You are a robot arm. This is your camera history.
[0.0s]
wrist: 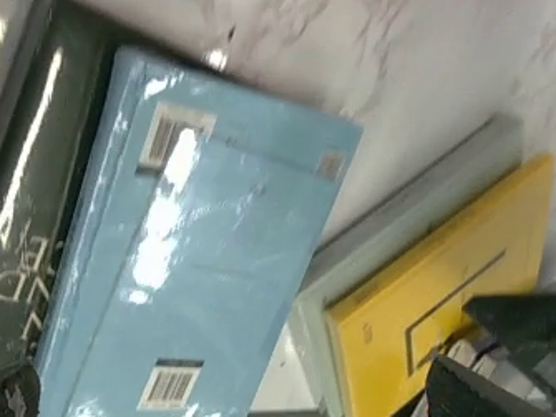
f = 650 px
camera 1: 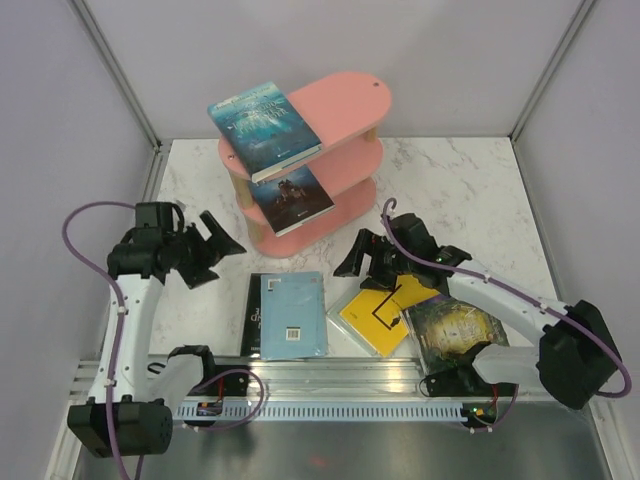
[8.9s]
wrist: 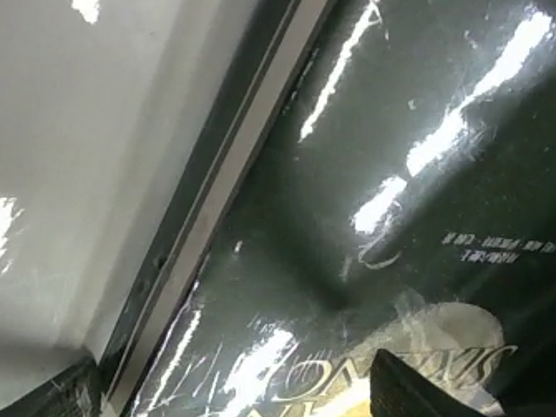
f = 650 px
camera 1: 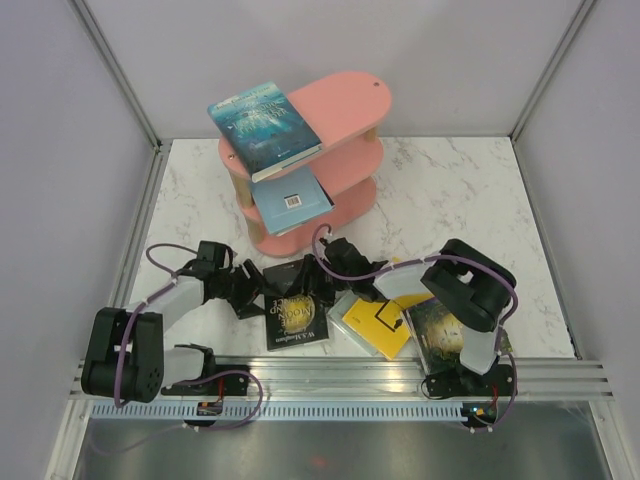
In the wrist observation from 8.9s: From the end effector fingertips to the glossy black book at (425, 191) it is 5.7 centimetres.
